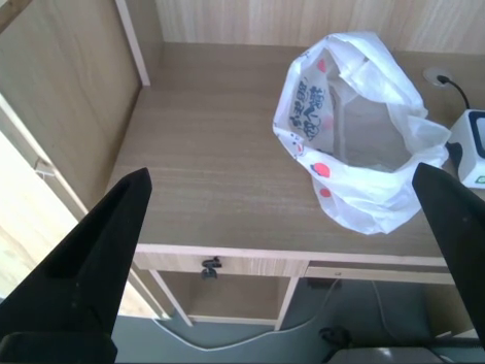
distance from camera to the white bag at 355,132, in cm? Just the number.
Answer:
59.2
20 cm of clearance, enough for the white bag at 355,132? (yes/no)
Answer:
No
